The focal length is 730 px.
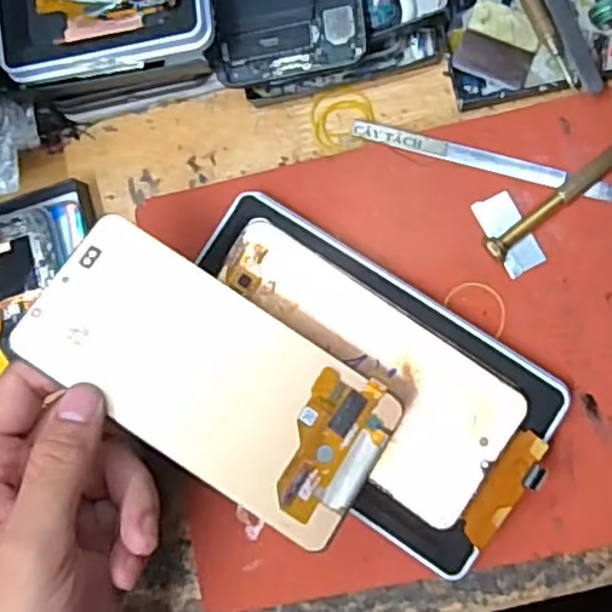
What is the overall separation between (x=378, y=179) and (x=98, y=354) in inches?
6.06

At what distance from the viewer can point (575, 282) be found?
33.7 centimetres

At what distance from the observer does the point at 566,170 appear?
1.112 feet

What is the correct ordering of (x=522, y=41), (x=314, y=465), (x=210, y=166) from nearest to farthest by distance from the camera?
(x=314, y=465), (x=522, y=41), (x=210, y=166)

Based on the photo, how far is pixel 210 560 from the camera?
36.4 centimetres

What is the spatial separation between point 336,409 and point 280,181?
12.1 centimetres

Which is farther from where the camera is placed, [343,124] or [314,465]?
[343,124]

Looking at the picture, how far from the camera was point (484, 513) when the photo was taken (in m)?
0.326

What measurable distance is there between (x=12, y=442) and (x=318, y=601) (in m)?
0.160

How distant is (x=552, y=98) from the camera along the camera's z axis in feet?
1.124

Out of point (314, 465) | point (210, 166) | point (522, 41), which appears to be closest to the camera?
point (314, 465)

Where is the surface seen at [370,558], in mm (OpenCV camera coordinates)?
(31, 116, 355)

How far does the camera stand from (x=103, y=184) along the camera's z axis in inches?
15.26

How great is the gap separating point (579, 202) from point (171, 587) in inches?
10.62

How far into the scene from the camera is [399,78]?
0.358 metres

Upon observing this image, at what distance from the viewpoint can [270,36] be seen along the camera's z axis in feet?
1.125

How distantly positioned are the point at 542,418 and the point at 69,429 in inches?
7.74

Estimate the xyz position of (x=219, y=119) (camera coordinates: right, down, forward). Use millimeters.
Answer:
(-45, -100, 378)

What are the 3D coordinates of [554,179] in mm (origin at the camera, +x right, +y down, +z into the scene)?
(119, -61, 338)

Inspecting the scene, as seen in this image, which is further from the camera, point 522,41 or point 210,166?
point 210,166

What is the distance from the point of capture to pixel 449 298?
0.347 meters

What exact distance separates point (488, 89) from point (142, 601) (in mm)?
301
